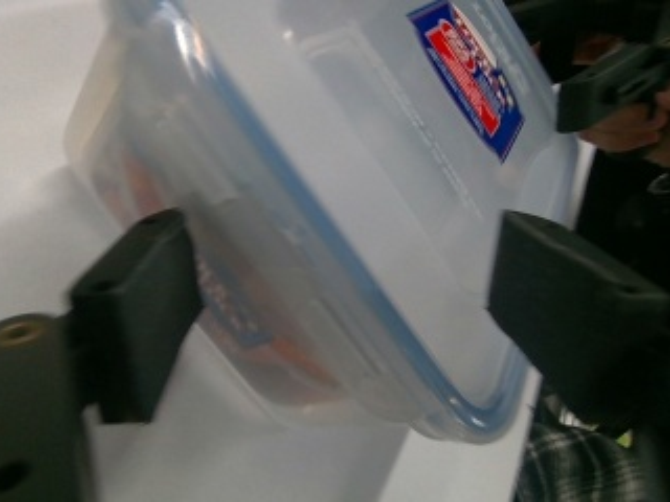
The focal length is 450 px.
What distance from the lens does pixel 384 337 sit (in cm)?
8.1

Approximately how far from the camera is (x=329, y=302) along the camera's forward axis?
8.0cm

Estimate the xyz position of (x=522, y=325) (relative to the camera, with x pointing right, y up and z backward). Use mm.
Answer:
(40, -16, -98)

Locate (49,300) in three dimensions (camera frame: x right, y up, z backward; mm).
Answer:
(-72, -12, -110)

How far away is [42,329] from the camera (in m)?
0.062

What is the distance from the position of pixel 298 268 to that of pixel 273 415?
73mm

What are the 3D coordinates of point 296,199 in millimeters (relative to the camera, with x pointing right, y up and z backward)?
(-6, 8, -73)

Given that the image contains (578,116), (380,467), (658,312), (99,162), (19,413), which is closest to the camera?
(19,413)

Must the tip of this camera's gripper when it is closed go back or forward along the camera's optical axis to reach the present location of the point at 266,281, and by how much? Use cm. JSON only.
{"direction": "back", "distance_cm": 2.7}

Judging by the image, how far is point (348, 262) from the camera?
7.6 centimetres

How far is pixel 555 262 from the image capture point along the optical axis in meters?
0.088

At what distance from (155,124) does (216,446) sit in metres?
0.086

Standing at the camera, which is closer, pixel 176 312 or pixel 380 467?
pixel 176 312

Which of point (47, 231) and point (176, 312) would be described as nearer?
point (176, 312)

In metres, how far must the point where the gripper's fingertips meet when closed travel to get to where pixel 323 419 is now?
0.056

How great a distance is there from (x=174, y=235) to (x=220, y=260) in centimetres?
1.3

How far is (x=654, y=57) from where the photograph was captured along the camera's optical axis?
18.4 centimetres

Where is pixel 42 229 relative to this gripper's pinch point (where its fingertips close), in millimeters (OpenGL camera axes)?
(-83, 12, -3)

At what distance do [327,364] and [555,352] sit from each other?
46 millimetres

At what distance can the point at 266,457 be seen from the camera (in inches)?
5.00

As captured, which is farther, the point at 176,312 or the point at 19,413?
the point at 176,312

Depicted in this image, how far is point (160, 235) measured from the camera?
0.255ft

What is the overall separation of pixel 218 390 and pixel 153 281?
0.065 metres

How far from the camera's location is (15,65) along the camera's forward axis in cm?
13.2

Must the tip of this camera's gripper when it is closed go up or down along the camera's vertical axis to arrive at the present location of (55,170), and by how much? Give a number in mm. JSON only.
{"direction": "up", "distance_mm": 30}

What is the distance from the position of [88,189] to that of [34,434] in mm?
97

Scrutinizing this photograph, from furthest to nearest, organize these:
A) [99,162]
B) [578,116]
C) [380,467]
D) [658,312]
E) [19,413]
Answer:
[578,116] → [380,467] → [99,162] → [658,312] → [19,413]
